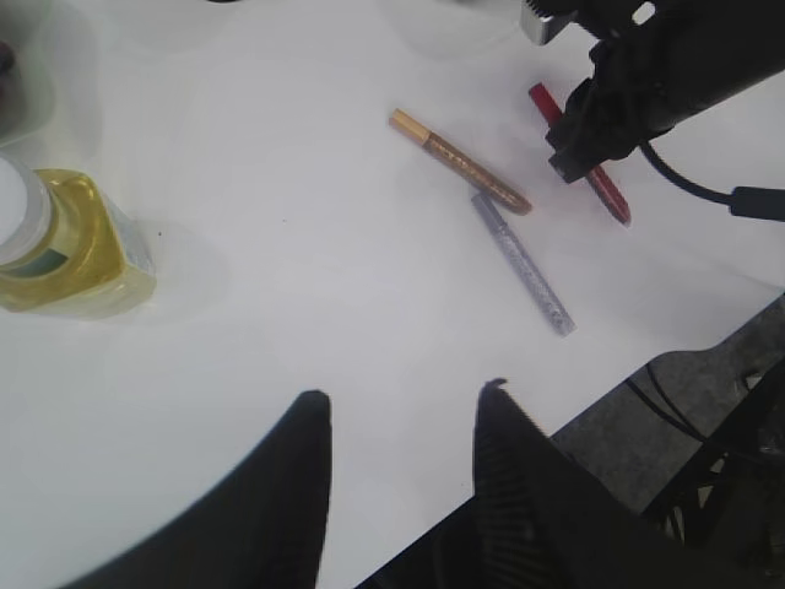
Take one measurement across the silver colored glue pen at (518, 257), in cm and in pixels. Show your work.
Physical size ~ 12.8 cm
Endpoints: (477, 195), (569, 333)
Size in the image = sqrt((569 - 477)**2 + (333 - 195)**2) = 166 px
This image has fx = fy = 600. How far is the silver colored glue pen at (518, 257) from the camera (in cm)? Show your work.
Depth = focal length * physical size / size in the image = 600 * 12.8 / 166 = 46.3 cm
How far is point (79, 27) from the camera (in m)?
0.413
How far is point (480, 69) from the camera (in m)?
0.481
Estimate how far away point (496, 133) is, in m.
0.479
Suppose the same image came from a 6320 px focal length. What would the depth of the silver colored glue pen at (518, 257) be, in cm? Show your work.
Depth = focal length * physical size / size in the image = 6320 * 12.8 / 166 = 487.3 cm
